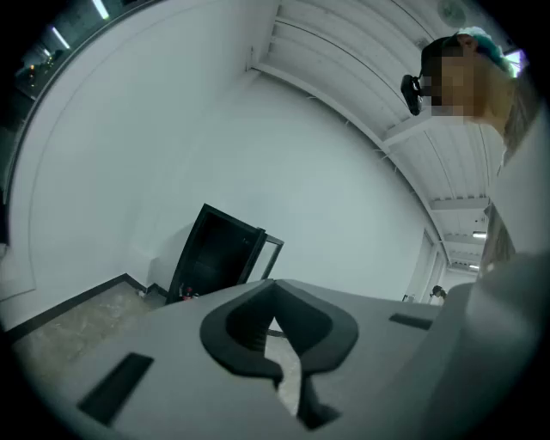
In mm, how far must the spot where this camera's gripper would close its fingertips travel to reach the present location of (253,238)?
666

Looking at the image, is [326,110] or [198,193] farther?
[326,110]

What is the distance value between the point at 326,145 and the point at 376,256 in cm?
155.2

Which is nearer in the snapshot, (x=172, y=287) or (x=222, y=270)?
(x=172, y=287)

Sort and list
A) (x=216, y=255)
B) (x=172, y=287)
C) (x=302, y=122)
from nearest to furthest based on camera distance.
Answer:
(x=172, y=287), (x=216, y=255), (x=302, y=122)

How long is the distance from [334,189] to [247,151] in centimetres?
95.4

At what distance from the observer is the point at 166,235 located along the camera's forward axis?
0.933 m

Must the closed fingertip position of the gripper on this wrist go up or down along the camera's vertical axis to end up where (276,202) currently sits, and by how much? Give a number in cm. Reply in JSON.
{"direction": "up", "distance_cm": 20.3}

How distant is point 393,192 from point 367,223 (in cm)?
81.2

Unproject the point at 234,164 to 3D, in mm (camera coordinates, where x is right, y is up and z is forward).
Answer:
(-365, 486, 1072)

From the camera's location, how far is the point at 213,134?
102.6cm

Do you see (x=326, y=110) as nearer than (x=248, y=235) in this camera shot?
No

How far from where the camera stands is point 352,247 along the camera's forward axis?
1.339 metres

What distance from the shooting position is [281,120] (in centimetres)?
117.6

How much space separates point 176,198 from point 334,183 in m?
1.543

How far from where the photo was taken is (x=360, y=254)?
1.369 metres

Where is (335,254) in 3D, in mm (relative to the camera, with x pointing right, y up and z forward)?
(640, -381, 1281)

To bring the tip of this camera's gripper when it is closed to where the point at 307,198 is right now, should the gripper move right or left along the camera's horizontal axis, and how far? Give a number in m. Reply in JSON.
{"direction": "right", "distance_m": 0.298}

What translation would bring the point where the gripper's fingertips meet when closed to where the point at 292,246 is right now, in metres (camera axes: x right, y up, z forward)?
(0.151, -0.197, 1.061)

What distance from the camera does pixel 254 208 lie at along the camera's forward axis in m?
1.106

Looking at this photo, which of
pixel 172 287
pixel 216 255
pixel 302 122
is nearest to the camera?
pixel 172 287

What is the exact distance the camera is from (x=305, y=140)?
122.9 cm

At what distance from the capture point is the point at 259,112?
1123 mm

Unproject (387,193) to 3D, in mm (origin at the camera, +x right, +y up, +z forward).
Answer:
(1607, 365, 1508)

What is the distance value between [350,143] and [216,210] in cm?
170.3

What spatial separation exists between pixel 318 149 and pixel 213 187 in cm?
112.9

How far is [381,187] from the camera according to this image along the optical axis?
1.482m
